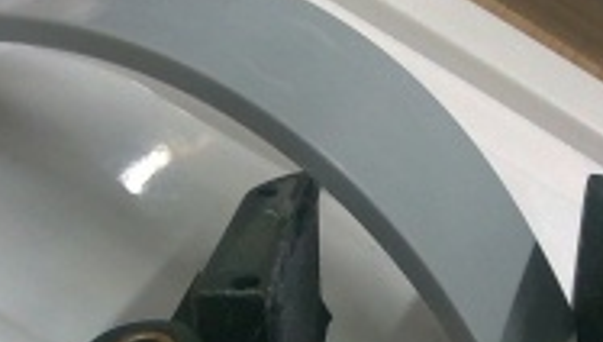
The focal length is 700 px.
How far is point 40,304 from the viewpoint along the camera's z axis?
112mm

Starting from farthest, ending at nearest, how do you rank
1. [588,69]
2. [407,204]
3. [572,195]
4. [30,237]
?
[588,69], [572,195], [30,237], [407,204]

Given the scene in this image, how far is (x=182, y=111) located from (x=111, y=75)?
1.6cm

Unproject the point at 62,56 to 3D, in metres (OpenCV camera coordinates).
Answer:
(-0.044, -0.021, 0.139)

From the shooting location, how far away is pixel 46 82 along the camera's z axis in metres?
0.14

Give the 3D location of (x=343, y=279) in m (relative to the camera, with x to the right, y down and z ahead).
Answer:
(0.007, 0.018, 0.117)

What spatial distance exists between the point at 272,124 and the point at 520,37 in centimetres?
11.6

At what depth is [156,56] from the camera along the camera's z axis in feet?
0.24

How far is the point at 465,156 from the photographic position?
0.08 m

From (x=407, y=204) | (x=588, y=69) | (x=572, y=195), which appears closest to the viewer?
(x=407, y=204)

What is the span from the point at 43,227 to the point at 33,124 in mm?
21

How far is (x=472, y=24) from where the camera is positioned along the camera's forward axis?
0.17 metres

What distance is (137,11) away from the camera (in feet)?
0.26

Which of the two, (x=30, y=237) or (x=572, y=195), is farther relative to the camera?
(x=572, y=195)

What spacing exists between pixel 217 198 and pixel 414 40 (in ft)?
0.21

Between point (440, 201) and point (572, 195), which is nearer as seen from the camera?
point (440, 201)

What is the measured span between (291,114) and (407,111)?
0.02 m

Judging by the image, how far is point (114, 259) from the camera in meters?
0.12

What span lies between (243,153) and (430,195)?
0.06m

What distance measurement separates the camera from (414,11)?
16.7 centimetres

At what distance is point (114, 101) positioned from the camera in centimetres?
13.6

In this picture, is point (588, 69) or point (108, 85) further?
point (588, 69)

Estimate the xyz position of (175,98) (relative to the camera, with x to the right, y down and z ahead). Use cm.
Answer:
(-2.3, -1.3, 13.4)
